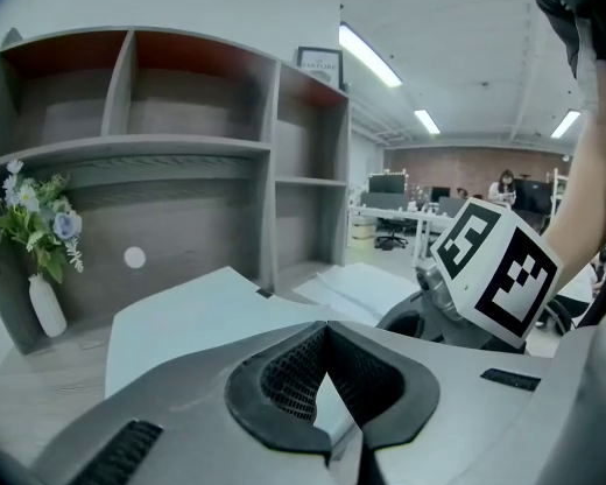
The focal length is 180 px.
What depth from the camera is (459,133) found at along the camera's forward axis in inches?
117.88

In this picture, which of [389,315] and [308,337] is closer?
[308,337]

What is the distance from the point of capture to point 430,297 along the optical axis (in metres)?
0.125

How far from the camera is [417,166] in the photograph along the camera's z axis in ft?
13.214

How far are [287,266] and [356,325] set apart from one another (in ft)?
1.610

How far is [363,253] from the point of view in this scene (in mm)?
2897

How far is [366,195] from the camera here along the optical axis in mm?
2685

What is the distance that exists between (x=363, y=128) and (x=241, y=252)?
15.056 feet

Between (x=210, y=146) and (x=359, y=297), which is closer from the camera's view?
(x=210, y=146)

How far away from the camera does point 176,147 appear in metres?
0.272

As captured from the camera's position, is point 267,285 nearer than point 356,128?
Yes

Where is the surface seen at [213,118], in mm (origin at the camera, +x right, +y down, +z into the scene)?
(-225, -300, 357)

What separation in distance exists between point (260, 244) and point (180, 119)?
0.360 meters

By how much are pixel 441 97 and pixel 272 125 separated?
3776 mm

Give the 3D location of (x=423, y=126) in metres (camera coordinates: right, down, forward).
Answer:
(2.871, -2.831, 3.189)

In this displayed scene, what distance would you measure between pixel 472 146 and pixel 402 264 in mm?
3932

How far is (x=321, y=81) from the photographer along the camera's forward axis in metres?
0.358

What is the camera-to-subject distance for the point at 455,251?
102mm

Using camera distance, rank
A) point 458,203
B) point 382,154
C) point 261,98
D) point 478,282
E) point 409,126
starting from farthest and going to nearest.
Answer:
point 382,154
point 409,126
point 458,203
point 261,98
point 478,282

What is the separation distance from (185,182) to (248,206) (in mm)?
172

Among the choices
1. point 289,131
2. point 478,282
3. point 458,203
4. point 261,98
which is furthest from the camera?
point 458,203

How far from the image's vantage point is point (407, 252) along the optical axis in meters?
2.878

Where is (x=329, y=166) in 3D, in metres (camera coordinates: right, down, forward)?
(0.084, -0.254, 0.549)
